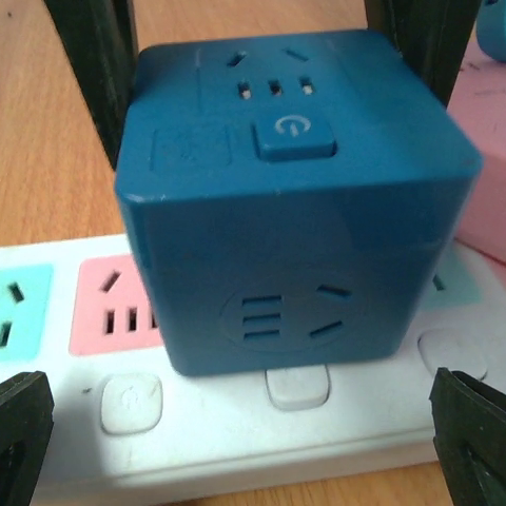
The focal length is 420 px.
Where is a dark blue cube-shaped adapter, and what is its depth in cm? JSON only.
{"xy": [296, 176], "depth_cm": 6.2}
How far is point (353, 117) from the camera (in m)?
0.07
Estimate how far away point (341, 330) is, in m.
0.09
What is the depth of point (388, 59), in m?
0.09
